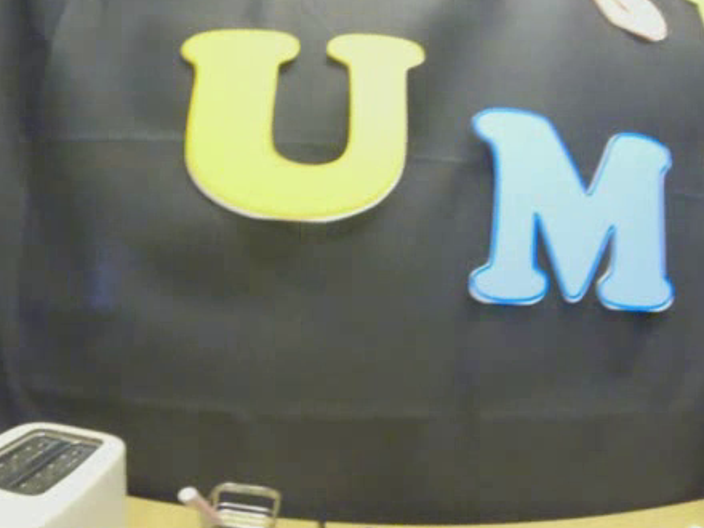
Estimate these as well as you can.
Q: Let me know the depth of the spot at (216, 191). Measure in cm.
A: 67.8 cm
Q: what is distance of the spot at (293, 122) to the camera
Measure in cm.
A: 71.4 cm
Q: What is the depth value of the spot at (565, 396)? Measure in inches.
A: 28.3 in
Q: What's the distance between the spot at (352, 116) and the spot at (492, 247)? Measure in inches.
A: 11.5 in
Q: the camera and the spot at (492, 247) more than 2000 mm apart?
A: nope
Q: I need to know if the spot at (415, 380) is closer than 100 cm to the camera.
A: yep
